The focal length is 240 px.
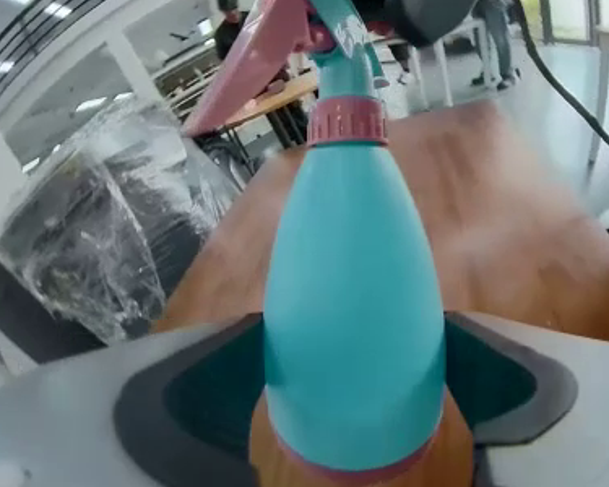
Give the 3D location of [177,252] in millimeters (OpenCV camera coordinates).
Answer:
(-302, 28, 582)

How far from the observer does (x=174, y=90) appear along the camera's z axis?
115.89 inches

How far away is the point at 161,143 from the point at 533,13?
15.225 ft

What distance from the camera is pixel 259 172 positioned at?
1.989 feet

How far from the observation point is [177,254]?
1.911ft

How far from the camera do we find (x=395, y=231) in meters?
0.066

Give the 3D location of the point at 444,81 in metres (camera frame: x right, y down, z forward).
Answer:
(1.156, -1.362, 1.569)

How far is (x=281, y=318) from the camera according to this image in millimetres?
76

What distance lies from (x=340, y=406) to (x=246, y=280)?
29.1 cm

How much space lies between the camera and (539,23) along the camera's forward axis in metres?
1.555

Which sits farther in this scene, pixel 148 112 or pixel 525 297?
pixel 148 112

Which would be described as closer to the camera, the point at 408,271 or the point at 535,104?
the point at 408,271

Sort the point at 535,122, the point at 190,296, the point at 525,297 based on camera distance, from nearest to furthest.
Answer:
the point at 525,297 → the point at 190,296 → the point at 535,122

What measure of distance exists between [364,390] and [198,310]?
1.071 ft

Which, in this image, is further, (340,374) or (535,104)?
(535,104)

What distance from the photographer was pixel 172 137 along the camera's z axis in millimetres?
575

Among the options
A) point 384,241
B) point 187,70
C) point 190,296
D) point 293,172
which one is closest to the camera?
point 384,241

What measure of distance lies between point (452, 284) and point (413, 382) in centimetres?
17.7

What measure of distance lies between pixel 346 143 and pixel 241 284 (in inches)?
12.08

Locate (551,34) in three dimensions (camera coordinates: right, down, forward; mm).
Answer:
(3346, -2814, 1529)

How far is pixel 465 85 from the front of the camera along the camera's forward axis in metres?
1.934

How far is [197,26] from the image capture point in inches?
108.32

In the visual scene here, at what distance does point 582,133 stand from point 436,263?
1927 mm
